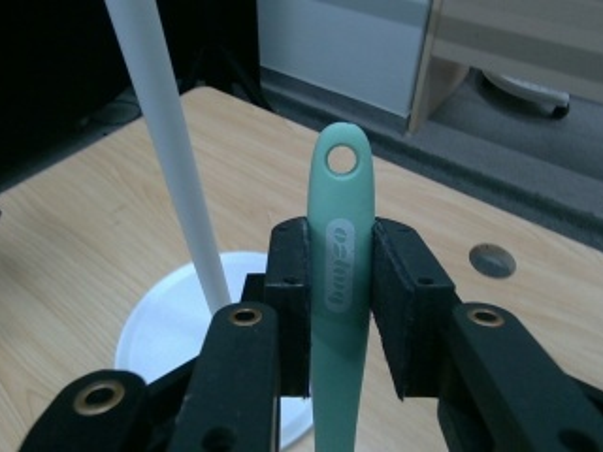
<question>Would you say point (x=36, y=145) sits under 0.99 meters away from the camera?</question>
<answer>No.</answer>
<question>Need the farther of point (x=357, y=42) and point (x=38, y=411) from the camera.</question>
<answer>Point (x=357, y=42).</answer>
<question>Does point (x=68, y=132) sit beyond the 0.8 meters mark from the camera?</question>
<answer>Yes.</answer>
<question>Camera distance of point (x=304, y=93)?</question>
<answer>1.77 meters.</answer>
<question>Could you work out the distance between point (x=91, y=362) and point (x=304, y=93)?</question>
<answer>1.58 meters.</answer>
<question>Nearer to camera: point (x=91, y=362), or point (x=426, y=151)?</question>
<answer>Point (x=91, y=362).</answer>
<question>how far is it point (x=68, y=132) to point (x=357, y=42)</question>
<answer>1.15 meters.</answer>
